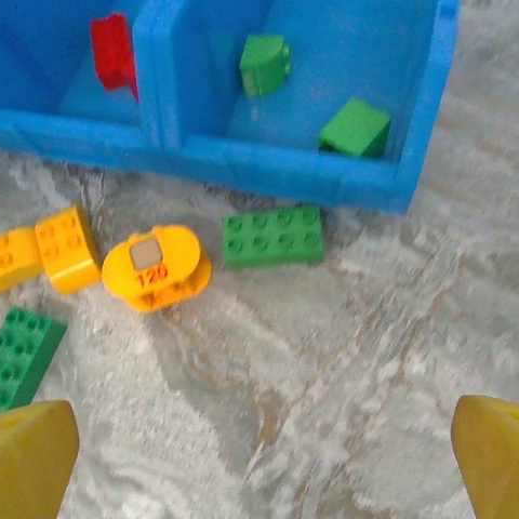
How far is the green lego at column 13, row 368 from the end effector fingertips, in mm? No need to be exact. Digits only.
221
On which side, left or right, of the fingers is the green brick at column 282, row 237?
right
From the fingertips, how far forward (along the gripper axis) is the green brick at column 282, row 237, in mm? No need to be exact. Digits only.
181
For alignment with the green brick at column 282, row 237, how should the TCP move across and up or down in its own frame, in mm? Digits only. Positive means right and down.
[13, 30]
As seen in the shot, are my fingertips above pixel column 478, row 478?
yes
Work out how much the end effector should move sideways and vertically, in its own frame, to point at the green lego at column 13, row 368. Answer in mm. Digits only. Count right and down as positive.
[-150, 95]
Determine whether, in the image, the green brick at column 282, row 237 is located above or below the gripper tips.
above
